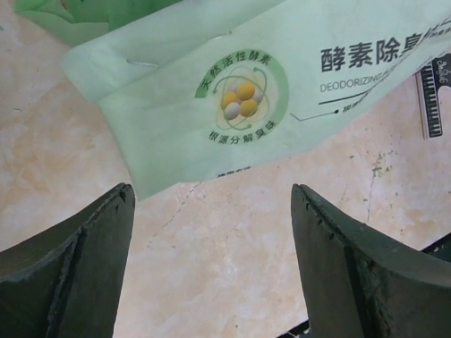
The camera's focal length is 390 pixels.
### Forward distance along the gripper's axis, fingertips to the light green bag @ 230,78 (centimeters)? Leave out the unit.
5

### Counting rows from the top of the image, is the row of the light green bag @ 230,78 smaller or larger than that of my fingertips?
smaller

